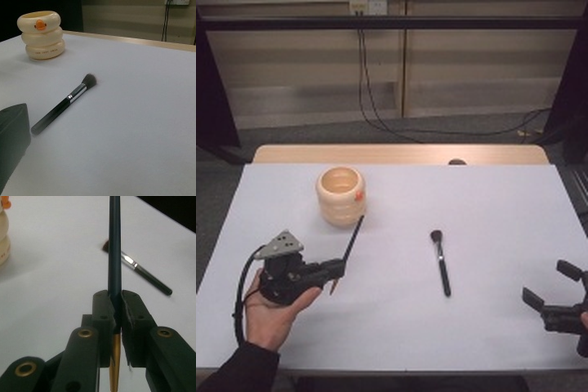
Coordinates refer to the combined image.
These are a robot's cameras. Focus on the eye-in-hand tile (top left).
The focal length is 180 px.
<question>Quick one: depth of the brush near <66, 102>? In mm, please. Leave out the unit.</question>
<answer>274</answer>
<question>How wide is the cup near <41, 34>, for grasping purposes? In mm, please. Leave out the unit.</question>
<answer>97</answer>
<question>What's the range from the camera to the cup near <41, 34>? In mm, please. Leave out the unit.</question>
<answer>407</answer>
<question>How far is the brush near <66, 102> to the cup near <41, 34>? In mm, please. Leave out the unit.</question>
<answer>219</answer>
